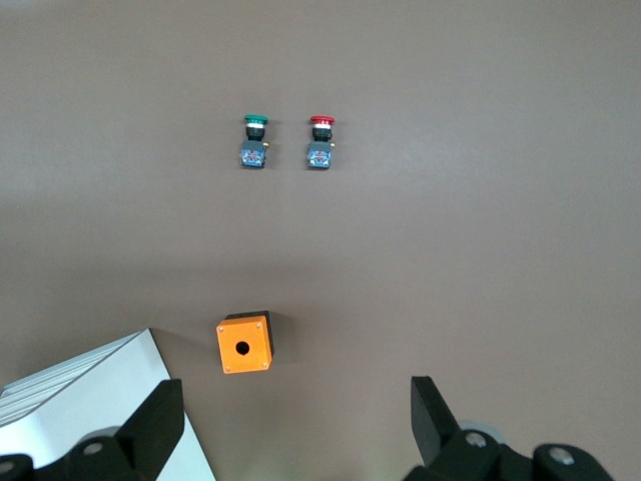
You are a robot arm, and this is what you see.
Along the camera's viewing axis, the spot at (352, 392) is 67 cm out.
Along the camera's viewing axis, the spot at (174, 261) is 65 cm out.
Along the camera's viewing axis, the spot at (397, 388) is 67 cm out.
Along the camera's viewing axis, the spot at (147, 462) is 12 cm out.
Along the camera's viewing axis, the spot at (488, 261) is 64 cm out.
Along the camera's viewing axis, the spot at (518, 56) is 60 cm out.
